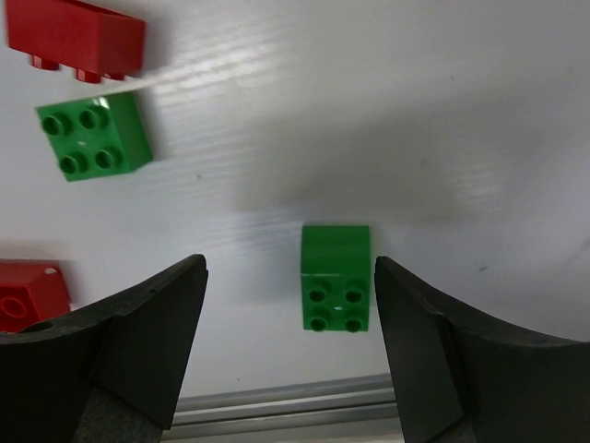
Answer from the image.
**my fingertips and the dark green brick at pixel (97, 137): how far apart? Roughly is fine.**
9 centimeters.

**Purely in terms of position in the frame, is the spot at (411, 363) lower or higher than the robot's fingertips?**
Lower.

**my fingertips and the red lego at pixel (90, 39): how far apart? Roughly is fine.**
11 centimeters.

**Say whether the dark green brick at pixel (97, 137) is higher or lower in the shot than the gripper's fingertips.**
Higher.

